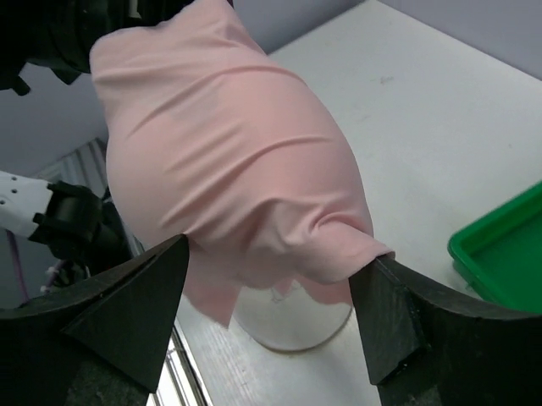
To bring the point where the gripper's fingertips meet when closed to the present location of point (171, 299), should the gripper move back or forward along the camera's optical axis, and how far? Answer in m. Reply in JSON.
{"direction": "back", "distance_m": 0.023}

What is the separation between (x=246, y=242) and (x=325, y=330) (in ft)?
1.066

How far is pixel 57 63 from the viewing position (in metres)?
0.219

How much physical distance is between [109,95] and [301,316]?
1.163ft

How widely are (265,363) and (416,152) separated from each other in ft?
1.263

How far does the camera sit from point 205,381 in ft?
1.369

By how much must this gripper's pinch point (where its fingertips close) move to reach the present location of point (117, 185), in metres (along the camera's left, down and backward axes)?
(0.071, -0.026, -0.009)

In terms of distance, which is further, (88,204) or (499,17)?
(499,17)

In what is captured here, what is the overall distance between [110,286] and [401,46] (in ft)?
2.425

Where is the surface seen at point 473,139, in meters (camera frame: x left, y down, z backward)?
(-0.309, -0.097, -0.521)

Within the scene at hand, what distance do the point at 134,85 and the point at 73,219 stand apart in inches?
13.42

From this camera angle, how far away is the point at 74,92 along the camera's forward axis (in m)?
0.632

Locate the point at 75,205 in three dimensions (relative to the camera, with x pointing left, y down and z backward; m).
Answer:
(0.268, 0.005, -0.439)

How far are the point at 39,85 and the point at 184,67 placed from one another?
60.1 cm

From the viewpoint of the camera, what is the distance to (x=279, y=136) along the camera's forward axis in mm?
132

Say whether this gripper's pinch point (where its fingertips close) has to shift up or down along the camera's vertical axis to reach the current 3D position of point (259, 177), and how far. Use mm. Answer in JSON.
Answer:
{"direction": "up", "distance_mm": 28}

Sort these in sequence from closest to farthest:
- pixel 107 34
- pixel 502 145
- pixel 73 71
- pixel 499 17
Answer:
1. pixel 107 34
2. pixel 73 71
3. pixel 502 145
4. pixel 499 17

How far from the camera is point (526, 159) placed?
485 millimetres

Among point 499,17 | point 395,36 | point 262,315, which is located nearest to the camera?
point 262,315

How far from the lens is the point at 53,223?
1.350ft

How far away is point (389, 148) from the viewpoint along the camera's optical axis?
54.6cm

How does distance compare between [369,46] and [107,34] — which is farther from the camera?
[369,46]

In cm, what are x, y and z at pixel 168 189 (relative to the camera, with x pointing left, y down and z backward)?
(4.8, -0.5, -14.4)

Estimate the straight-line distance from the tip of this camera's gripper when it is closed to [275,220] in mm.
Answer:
26

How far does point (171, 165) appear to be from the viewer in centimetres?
14.3

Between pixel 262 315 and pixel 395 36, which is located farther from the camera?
pixel 395 36

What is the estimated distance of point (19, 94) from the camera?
0.241m
